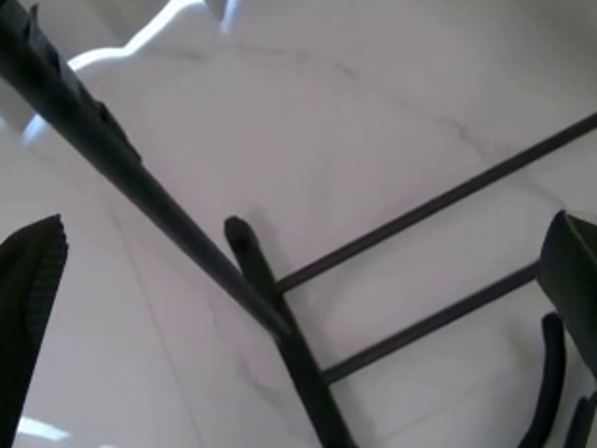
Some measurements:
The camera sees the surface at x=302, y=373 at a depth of 31 in.
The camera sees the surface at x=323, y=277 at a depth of 34 in.
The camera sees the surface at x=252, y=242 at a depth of 35 in.
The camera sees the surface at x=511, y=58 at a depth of 38 in.
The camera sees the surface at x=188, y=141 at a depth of 40 in.
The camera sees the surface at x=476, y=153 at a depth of 35 in.
